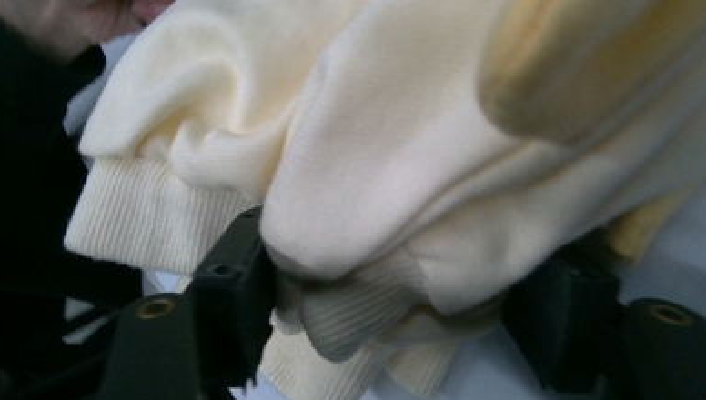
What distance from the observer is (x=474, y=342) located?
9.1 cm

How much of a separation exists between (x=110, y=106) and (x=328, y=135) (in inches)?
3.44

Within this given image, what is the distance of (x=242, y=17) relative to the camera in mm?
104

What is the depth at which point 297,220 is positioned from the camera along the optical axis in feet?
0.244

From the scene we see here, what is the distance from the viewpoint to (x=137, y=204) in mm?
122

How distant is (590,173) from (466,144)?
22 mm

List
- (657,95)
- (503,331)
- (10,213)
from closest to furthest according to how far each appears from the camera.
1. (657,95)
2. (503,331)
3. (10,213)

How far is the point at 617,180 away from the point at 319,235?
53 mm

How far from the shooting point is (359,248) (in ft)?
0.237

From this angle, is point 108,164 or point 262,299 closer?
point 262,299

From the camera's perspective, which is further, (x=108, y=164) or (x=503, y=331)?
(x=108, y=164)

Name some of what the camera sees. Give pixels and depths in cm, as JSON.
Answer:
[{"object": "ribbed hem", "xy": [361, 317], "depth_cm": 7.9}]

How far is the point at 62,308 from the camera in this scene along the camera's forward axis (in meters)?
1.322

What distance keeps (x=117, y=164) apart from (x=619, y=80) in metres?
0.128

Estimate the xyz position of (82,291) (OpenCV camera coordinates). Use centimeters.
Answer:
(-33.2, 11.3, 47.5)

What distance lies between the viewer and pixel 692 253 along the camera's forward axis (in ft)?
0.301

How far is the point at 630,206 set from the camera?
0.075 metres

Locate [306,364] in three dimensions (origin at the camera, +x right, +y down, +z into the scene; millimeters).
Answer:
(-13, 47, 113)
